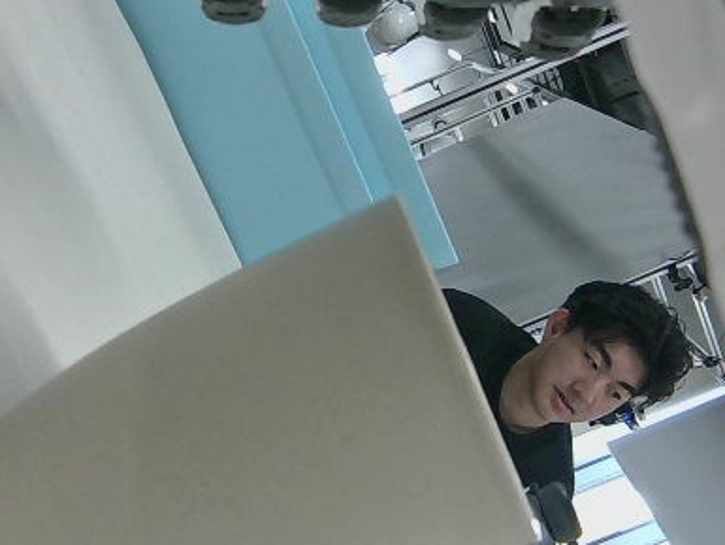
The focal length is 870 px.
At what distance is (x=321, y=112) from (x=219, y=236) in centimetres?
9.2

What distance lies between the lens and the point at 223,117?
49.7 cm

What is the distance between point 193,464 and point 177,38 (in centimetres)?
37.0

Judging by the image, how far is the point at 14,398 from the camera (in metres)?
0.219

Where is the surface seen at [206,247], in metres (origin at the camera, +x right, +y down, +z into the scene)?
(-0.082, -0.013, 0.459)

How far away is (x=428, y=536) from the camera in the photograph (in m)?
0.162

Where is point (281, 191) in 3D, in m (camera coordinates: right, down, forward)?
(-0.048, -0.048, 0.509)

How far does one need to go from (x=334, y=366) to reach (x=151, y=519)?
0.046 m

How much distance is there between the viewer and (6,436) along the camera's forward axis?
18.4 cm

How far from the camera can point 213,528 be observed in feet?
0.537

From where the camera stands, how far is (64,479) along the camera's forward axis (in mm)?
172

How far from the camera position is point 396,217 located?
6.81 inches

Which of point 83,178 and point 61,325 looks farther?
point 83,178

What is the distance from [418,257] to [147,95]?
1.110 feet

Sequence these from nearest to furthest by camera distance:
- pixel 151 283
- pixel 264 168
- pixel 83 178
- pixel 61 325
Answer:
pixel 61 325, pixel 83 178, pixel 151 283, pixel 264 168

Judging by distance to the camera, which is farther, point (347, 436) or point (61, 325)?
point (61, 325)

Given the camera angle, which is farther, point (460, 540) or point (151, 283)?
point (151, 283)

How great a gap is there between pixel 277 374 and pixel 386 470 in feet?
0.085

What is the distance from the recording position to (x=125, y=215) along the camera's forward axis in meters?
0.351

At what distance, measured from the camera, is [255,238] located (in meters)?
0.519

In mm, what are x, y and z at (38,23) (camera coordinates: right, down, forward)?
(-129, -99, 340)

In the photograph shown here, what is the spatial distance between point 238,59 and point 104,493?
35.7 centimetres

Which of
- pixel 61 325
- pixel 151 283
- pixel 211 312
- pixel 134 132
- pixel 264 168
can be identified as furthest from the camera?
pixel 264 168
